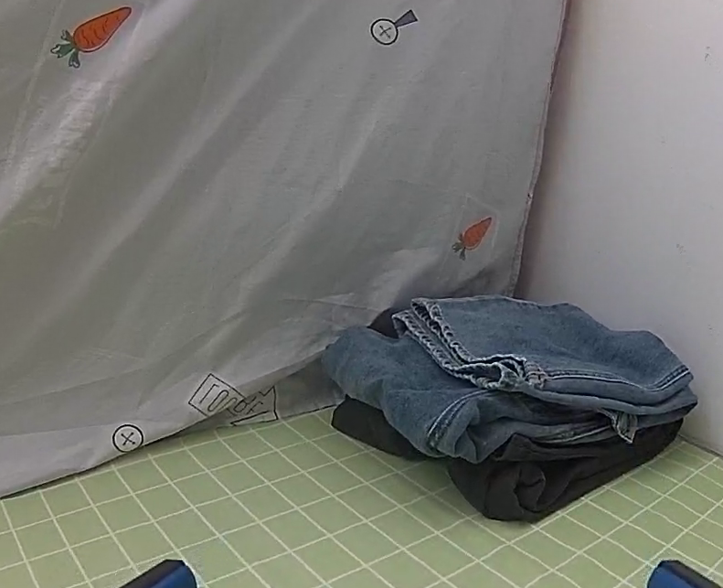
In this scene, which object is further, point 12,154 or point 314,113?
point 314,113

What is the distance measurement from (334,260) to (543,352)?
0.238 metres

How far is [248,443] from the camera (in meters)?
0.664

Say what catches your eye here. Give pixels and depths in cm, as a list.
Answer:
- folded blue jeans [518,369]: 59.2 cm
- carrot-print sheet [102,104]: 54.7 cm
- dark folded garment [533,475]: 57.2 cm
- green grid mat [330,562]: 47.8 cm

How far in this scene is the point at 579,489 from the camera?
59.7 centimetres

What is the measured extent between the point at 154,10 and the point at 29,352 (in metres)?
0.322

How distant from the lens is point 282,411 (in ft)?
2.397

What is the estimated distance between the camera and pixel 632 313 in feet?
2.559

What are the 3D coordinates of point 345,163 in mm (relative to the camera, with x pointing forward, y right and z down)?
(691, -17, -135)

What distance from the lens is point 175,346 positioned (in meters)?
0.645

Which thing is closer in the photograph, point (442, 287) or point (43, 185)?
point (43, 185)

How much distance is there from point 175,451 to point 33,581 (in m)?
0.225

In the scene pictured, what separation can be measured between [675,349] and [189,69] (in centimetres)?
61.1

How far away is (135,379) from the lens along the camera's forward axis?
2.054ft

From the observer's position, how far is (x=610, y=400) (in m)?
0.611

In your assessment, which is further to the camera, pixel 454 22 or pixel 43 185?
pixel 454 22

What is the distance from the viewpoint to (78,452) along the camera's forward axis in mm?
582

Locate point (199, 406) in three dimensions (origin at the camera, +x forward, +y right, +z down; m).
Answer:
(0.655, -0.162, 0.108)
